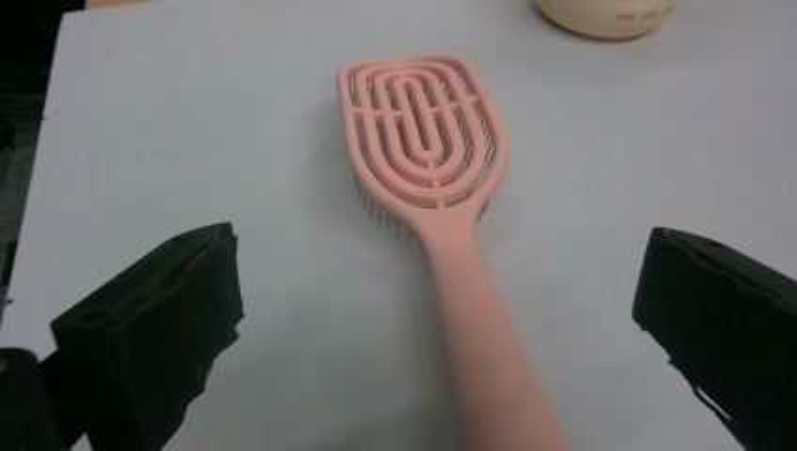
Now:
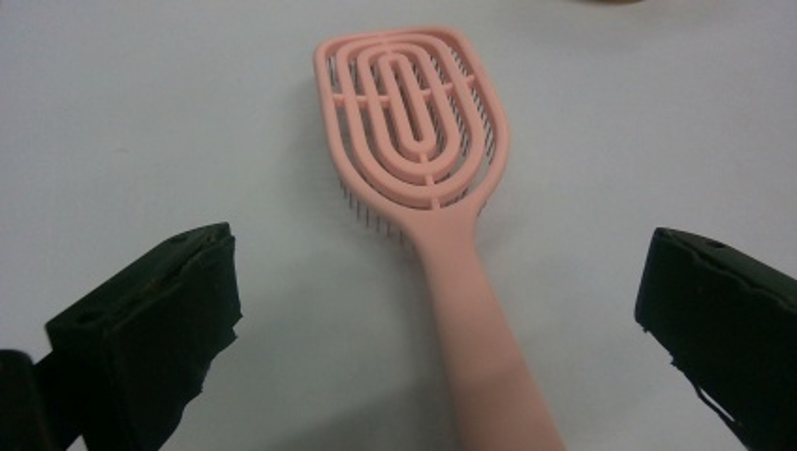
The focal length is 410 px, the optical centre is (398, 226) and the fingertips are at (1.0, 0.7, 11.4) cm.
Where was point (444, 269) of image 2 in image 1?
[447, 260]
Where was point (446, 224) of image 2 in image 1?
[450, 221]
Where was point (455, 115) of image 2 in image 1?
[461, 130]
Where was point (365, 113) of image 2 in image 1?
[381, 125]
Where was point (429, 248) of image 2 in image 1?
[434, 243]
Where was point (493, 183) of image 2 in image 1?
[493, 186]
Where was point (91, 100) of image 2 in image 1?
[133, 115]
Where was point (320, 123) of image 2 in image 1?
[341, 134]
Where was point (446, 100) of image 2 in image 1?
[452, 117]
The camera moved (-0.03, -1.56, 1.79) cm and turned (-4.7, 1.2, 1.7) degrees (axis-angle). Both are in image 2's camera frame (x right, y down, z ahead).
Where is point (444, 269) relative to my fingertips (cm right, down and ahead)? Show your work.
Match in image 1: (447, 260)
Lens distortion: small
With the camera's turn undone = (447, 260) rotated by (4.7, -1.2, -1.7) degrees = (439, 225)
Disparity in y = 225 - 269 = -44 px
Pixels from centre = 225 - 226 = -1 px
Depth = (focal length * move down - pixels from centre * move ahead) / disparity = (410 * (-1.56) - (-1) * 1.79) / (-44) = (-639.6 - (-1.79)) / (-44) = -637.81 / (-44) = 14.5 cm
Right of the camera = (x - centre x) * depth / focal length = (444 - 398) * 14.5 / 410 = 1.6 cm
Down from the camera = (y - centre y) * depth / focal length = (269 - 226) * 14.5 / 410 = 1.5 cm
From the fingertips = (right, down, depth) - fingertips = (1.6, 1.5, 14.5) - (1.0, 0.7, 11.4) = (0.6, 0.8, 3.1) cm
Between the fingers? no
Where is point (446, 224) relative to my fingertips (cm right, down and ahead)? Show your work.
Match in image 1: (450, 221)
Lens distortion: small
With the camera's turn undone = (450, 221) rotated by (4.7, -1.2, -1.7) degrees = (441, 186)
Disparity in y = 186 - 224 = -38 px
Pixels from centre = 186 - 226 = -40 px
Depth = (focal length * move down - pixels from centre * move ahead) / disparity = (410 * (-1.56) - (-40) * 1.79) / (-38) = (-639.6 - (-71.6)) / (-38) = -568 / (-38) = 14.9 cm
Right of the camera = (x - centre x) * depth / focal length = (446 - 398) * 14.9 / 410 = 1.7 cm
Down from the camera = (y - centre y) * depth / focal length = (224 - 226) * 14.9 / 410 = -0.1 cm
From the fingertips = (right, down, depth) - fingertips = (1.7, -0.1, 14.9) - (1.0, 0.7, 11.4) = (0.7, -0.8, 3.5) cm
Between the fingers? no
